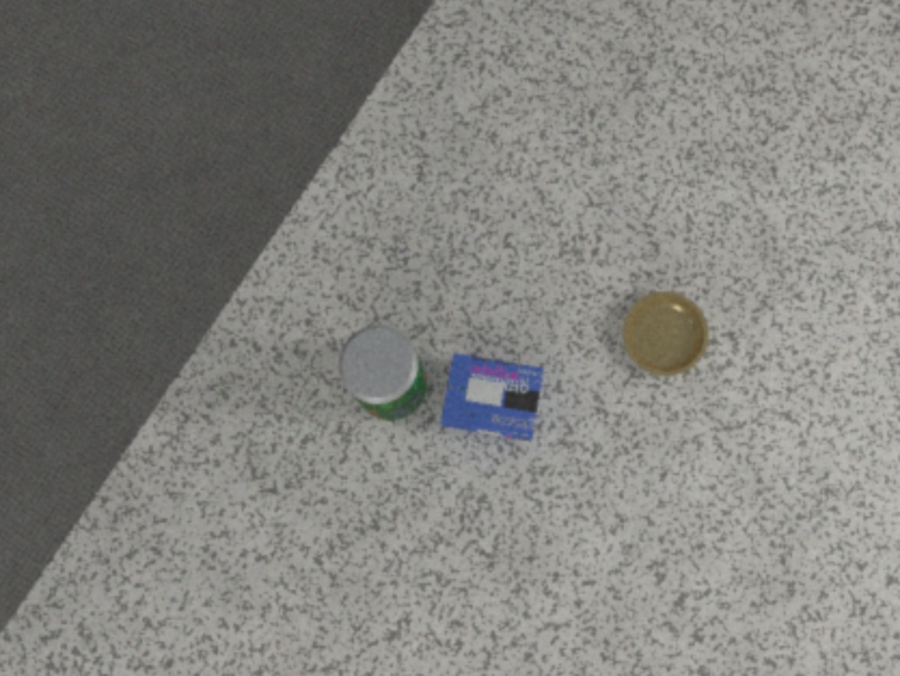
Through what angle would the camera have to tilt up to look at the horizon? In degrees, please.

Around 79°

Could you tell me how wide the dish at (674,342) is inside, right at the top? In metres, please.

Around 0.070 m

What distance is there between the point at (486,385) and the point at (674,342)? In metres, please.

Around 0.181 m

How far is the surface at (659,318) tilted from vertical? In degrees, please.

Around 88°

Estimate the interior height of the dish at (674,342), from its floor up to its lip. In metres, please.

Around 0.014 m

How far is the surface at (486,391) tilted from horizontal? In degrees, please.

Around 0°

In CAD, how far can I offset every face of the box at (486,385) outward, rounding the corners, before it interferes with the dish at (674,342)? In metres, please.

Around 0.077 m

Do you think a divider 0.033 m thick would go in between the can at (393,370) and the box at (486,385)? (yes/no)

No

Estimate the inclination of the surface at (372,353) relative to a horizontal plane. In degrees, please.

Around 0°

